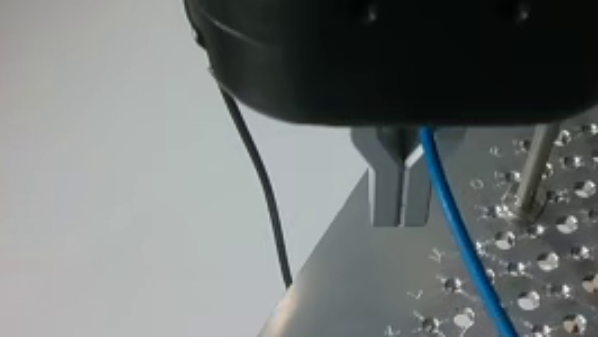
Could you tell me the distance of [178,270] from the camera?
1.06 meters

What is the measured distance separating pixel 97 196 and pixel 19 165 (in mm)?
164

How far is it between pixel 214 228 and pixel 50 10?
606mm

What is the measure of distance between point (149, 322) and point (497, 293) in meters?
0.83

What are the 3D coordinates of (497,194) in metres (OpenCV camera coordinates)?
(0.091, 0.012, 0.307)

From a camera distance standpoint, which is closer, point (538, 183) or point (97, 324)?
point (538, 183)

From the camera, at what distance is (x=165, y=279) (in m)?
1.06

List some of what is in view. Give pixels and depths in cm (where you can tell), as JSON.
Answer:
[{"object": "cable", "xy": [473, 266]}, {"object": "thin post", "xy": [531, 176], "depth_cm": 27.5}]

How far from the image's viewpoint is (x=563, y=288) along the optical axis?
0.930ft

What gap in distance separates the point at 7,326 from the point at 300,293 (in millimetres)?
902

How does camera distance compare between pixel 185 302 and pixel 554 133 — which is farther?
pixel 185 302

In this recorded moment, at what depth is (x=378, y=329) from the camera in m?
0.29

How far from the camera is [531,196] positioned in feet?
0.95

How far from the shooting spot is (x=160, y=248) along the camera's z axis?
3.571ft

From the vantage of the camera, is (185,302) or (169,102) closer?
(185,302)

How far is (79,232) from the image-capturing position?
112.4 cm

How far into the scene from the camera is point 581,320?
0.902 feet

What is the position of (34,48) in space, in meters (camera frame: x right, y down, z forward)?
(-0.495, -0.226, 1.335)
